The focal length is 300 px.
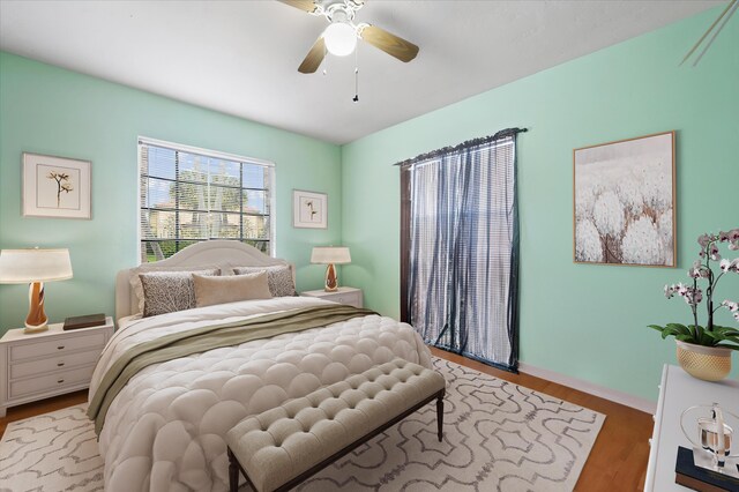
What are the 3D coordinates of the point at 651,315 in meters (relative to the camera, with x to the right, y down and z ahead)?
(2.11, 0.52, 2.26)

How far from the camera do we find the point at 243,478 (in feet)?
5.00

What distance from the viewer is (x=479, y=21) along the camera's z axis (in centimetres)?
216

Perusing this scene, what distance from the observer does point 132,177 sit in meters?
3.11

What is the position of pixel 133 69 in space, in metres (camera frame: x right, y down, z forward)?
(-2.14, -1.59, 2.73)

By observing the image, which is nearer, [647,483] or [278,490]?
[647,483]

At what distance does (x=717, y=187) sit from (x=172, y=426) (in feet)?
11.3

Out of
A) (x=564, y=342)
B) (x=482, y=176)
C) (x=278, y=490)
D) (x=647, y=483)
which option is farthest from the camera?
(x=482, y=176)

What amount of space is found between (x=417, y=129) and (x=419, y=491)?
11.8 feet

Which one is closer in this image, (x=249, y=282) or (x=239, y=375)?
(x=239, y=375)

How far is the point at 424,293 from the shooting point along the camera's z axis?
3795 mm

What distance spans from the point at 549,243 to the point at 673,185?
91 centimetres

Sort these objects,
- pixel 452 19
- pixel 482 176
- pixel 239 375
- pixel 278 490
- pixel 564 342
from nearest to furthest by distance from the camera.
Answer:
pixel 278 490
pixel 239 375
pixel 452 19
pixel 564 342
pixel 482 176

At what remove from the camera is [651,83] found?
2.26 metres

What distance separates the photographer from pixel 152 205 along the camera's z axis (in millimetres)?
3293

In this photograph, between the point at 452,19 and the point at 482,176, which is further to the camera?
the point at 482,176

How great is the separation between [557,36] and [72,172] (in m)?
4.30

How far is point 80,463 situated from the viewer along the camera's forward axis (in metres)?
1.75

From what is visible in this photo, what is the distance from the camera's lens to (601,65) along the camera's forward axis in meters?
2.48

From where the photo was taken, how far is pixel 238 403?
1433 mm

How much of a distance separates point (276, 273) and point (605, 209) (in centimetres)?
327

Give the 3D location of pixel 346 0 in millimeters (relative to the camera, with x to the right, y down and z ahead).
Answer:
(-142, -1545, 1902)

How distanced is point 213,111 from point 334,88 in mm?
1594
